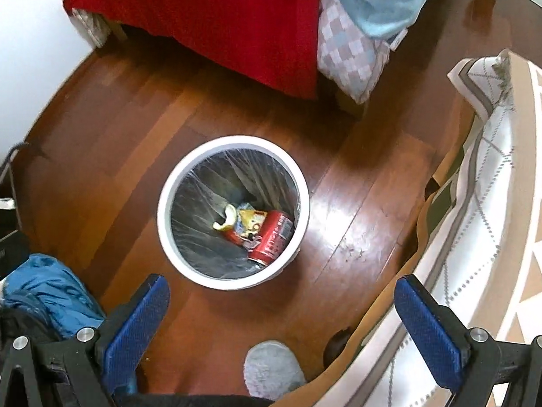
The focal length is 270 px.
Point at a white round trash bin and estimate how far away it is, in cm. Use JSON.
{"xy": [233, 170], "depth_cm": 49.9}
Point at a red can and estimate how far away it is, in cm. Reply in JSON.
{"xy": [277, 228], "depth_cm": 49.6}
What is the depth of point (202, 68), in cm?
89.5
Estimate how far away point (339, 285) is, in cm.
58.3
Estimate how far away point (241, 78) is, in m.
0.843
